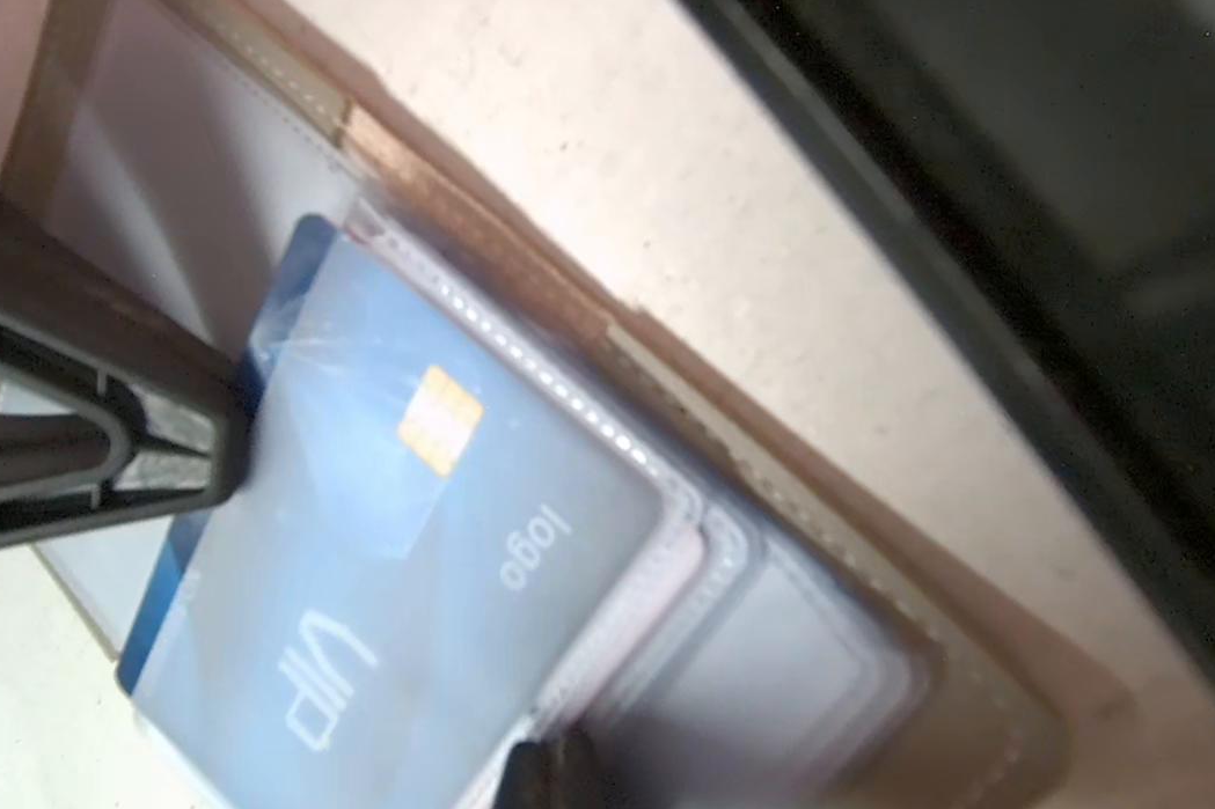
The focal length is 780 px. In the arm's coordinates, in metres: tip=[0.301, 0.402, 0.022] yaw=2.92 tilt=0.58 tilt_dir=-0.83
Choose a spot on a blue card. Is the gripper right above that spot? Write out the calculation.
Blue card: at (401, 582)
Spot straight below the gripper: (581, 741)
Error right in the image ≈ -0.020 m
Error up in the image ≈ 0.021 m
Image right, in the arm's axes = (cos(yaw), sin(yaw)) = (cos(2.92), sin(2.92)) = (-0.976, 0.220)
Image up, in the arm's axes = (-sin(yaw), cos(yaw)) = (-0.220, -0.976)
Move = error right · image right + error up · image up = -0.020 · (-0.976, 0.220) + 0.021 · (-0.220, -0.976) = (0.015, -0.025) m
Goal = tip + move = (0.301, 0.402) + (0.015, -0.025) = (0.316, 0.377) m
Distance to move = √(0.015² + (-0.025)²) = 0.029 m
Lined up (within 0.02 m)? 0.029 ≥ 0.02, so no
